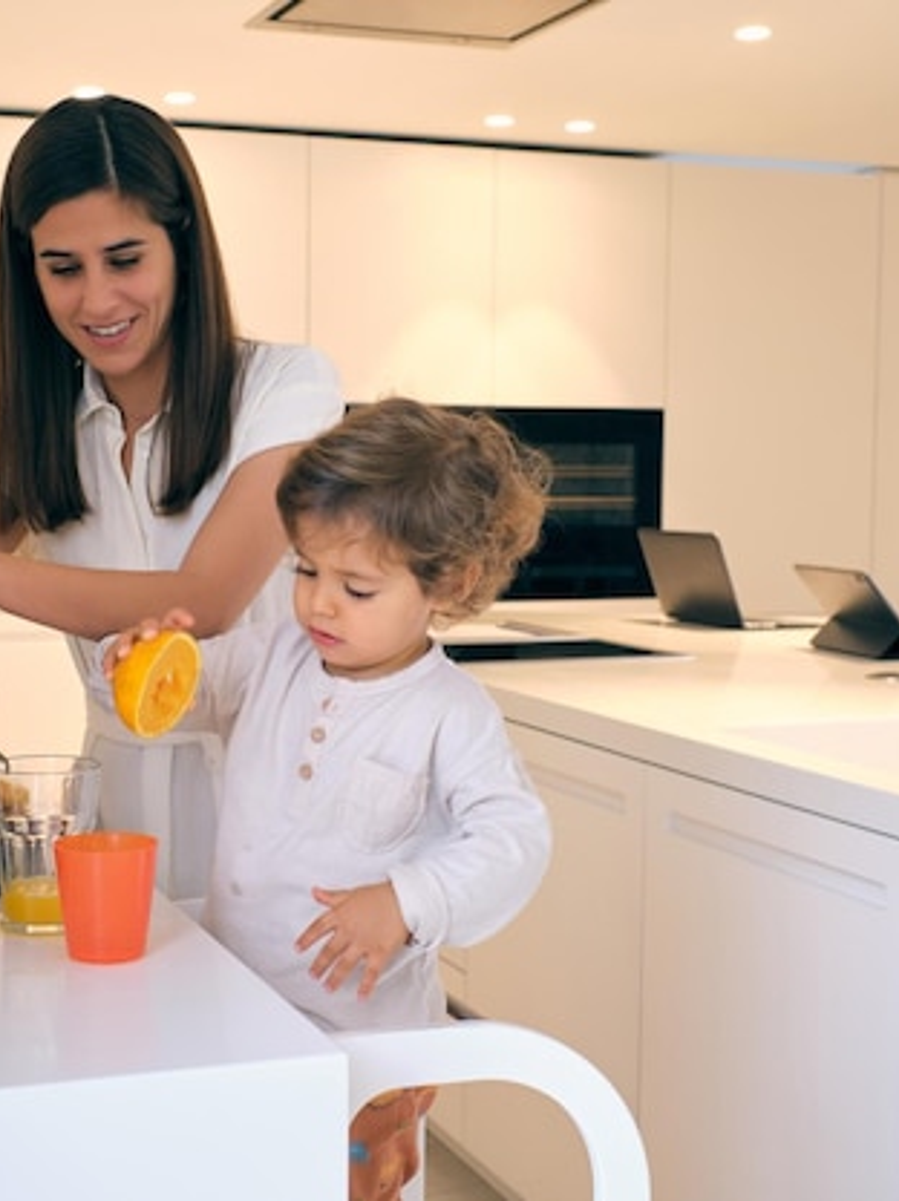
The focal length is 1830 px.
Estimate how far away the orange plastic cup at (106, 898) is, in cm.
107.3
